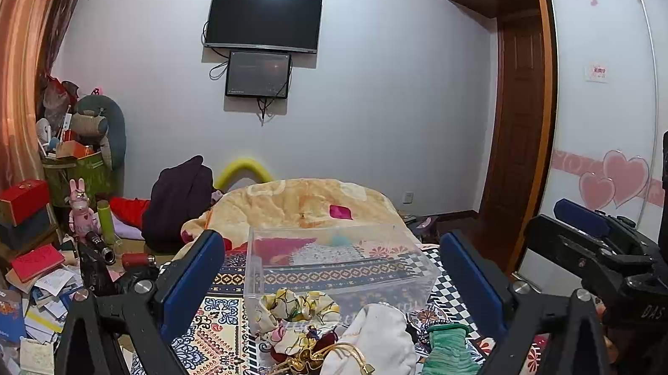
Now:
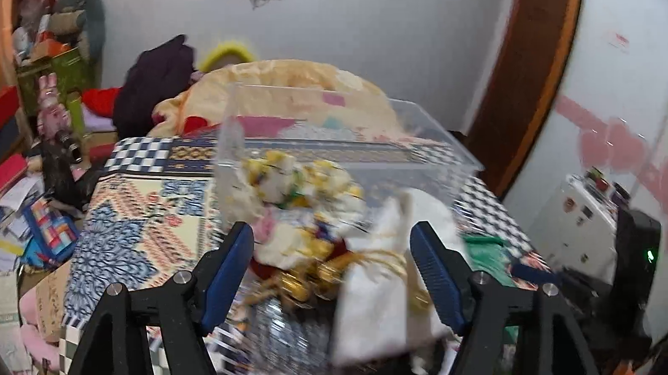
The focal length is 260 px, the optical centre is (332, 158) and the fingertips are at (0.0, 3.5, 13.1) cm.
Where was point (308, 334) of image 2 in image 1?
out of view
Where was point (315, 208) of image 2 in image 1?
[310, 320]
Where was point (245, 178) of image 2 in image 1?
[264, 305]
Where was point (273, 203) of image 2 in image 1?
[283, 319]
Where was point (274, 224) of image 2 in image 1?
[284, 330]
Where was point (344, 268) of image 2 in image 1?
[325, 353]
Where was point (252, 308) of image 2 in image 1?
out of view
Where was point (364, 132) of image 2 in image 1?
[364, 246]
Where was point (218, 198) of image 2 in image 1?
[247, 313]
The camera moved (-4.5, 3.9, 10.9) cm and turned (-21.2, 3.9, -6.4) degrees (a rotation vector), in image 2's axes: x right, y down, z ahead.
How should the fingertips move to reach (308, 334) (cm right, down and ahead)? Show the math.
In image 1: out of view, so can't triangulate
Depth by eye ≈ 12.9 cm
Right of the camera ≈ -1.5 cm
Down from the camera ≈ 10.6 cm
Offset = (right, down, depth) - fingertips = (-1.5, 10.6, 12.9) - (0.0, 3.5, 13.1) = (-1.5, 7.1, -0.2) cm
If I closed now, would that point be between the fingertips? no
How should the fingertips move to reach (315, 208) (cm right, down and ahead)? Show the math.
In image 1: (310, 320)
Lens distortion: too large to triangulate
Depth by eye ≈ 16.6 cm
Right of the camera = (x - centre x) × depth / focal length = (315 - 332) × 16.6 / 260 = -1.1 cm
Down from the camera = (y - centre y) × depth / focal length = (208 - 158) × 16.6 / 260 = 3.2 cm
Offset = (right, down, depth) - fingertips = (-1.1, 3.2, 16.6) - (0.0, 3.5, 13.1) = (-1.1, -0.3, 3.5) cm
If I closed now, would that point be between the fingertips? no
